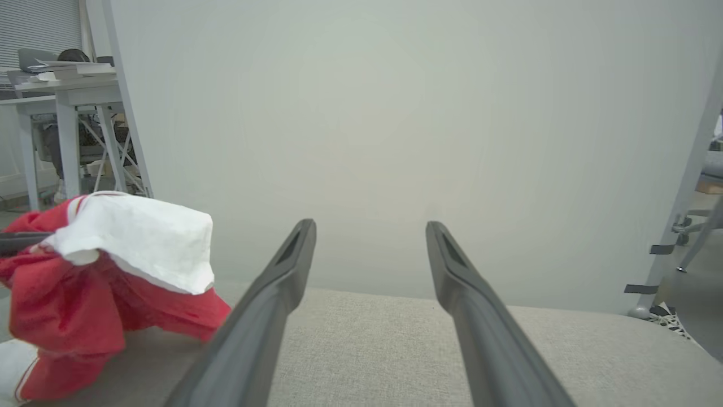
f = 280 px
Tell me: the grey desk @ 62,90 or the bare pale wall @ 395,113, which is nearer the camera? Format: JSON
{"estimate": "bare pale wall"}
